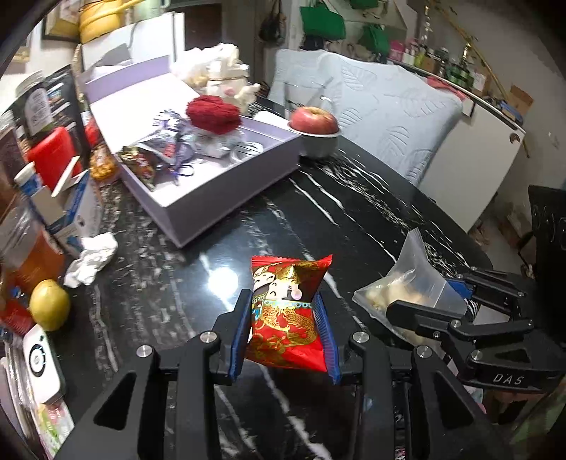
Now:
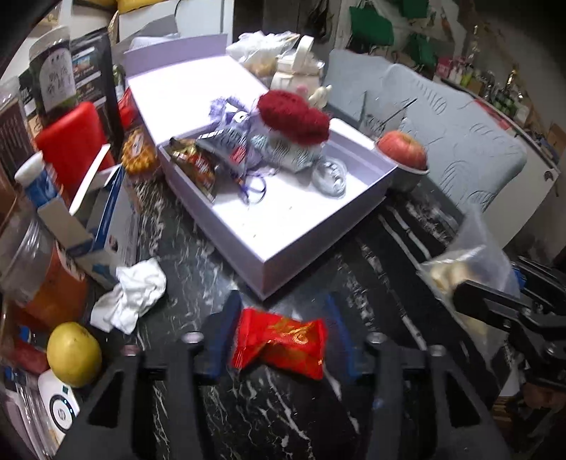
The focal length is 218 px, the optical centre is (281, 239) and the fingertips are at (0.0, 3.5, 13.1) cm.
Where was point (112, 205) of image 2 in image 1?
[80, 196]
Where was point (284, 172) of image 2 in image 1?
[211, 160]
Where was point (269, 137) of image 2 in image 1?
[197, 134]
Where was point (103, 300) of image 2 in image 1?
[74, 265]
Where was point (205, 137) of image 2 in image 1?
[144, 141]
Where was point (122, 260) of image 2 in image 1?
[87, 233]
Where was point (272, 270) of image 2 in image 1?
[180, 219]
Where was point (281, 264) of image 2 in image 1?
[189, 216]
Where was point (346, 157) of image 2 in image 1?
[263, 139]
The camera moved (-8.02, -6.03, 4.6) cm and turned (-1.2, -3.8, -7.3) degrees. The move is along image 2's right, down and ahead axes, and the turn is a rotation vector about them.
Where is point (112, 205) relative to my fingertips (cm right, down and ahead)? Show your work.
In image 1: (80, 196)
Lens distortion: too large to triangulate
Depth by eye ≈ 15.3 cm
Right of the camera ≈ -15.6 cm
Down from the camera ≈ -3.2 cm
From the fingertips = (right, down, depth) - fingertips = (-15.6, -3.2, 15.3) - (0.0, 3.5, 13.1) = (-15.6, -6.7, 2.2) cm
If I closed now, would that point be between the fingertips? no
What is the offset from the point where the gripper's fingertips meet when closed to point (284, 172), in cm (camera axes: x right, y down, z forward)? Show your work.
In image 1: (211, 160)
Lens distortion: too large to triangulate
Depth by eye ≈ 29.0 cm
Right of the camera ≈ 0.3 cm
Down from the camera ≈ -9.2 cm
From the fingertips = (right, down, depth) - fingertips = (0.3, -9.2, 29.0) - (0.0, 3.5, 13.1) = (0.3, -12.7, 15.9) cm
If I closed now, would that point be between the fingertips? no
